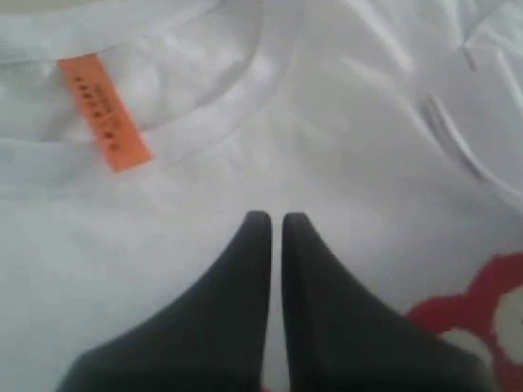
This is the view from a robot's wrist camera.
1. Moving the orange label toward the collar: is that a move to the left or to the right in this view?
Right.
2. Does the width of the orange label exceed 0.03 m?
No.
